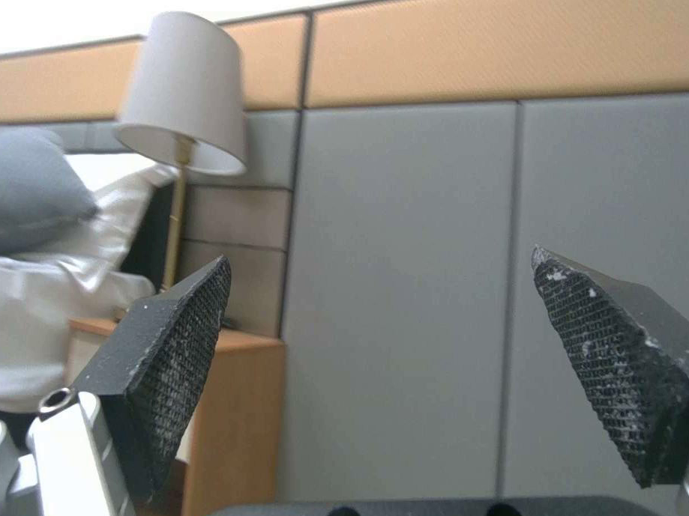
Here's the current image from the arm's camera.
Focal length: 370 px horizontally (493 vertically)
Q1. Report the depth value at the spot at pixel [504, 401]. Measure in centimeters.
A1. About 72 cm from the camera.

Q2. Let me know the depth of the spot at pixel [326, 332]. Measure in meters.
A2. Depth: 0.89 m.

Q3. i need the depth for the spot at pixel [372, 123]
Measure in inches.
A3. Depth: 31 in.

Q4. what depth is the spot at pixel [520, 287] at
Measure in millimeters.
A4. 707 mm.

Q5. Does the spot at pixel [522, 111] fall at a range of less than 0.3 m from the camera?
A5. no

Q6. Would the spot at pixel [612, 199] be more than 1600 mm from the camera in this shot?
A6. no

